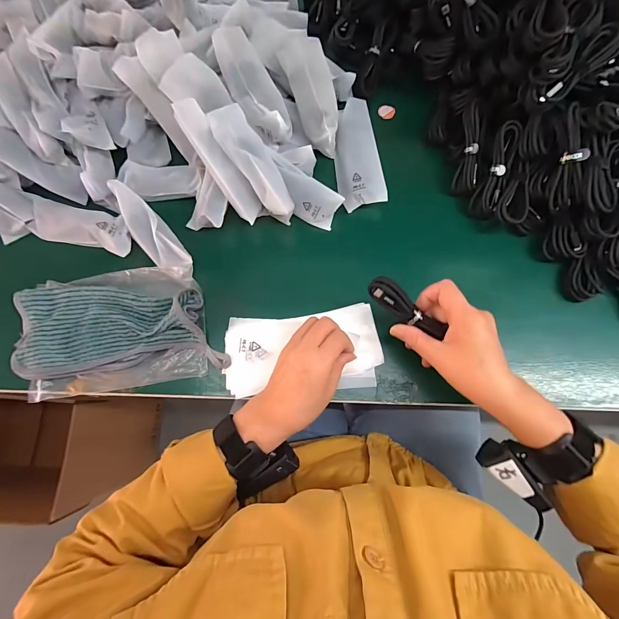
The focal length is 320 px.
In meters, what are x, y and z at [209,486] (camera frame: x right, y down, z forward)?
(-0.089, 0.158, 0.285)

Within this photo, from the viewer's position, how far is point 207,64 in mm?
409

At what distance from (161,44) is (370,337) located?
0.43m

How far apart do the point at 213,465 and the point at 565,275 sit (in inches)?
17.78

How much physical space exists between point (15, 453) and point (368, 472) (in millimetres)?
1217

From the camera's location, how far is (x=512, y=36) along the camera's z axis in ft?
1.24

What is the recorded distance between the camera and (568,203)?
1.216ft

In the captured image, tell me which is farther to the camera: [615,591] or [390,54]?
[390,54]

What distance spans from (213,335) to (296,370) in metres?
0.19

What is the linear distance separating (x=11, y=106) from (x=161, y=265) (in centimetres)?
27.0

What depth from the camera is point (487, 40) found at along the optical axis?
397mm

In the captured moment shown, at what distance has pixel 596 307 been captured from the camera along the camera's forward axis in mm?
389

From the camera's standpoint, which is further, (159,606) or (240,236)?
(240,236)

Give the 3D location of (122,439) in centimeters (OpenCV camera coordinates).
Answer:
(-51.6, 35.9, 87.9)

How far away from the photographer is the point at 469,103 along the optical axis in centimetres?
39.6

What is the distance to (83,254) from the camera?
0.58 metres

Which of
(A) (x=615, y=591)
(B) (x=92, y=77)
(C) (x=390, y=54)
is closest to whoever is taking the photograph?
(A) (x=615, y=591)

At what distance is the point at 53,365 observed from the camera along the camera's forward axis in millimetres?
367

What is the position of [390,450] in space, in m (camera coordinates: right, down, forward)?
(0.103, 0.179, 0.405)

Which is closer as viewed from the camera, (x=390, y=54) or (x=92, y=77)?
(x=92, y=77)

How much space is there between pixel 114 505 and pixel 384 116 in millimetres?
562

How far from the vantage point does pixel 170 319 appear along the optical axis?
0.36 m

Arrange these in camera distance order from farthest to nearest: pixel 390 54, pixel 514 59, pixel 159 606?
pixel 390 54 → pixel 514 59 → pixel 159 606
